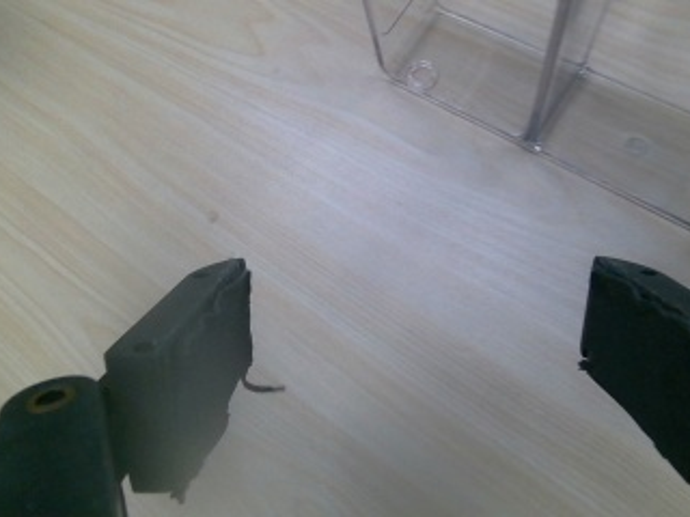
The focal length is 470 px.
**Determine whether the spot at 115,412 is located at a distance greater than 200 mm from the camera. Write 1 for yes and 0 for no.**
0

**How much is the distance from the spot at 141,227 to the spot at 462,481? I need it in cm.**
19.5 cm or so.

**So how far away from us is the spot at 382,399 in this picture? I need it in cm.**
The depth is 19.5 cm.

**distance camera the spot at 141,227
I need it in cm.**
Its depth is about 24.9 cm.

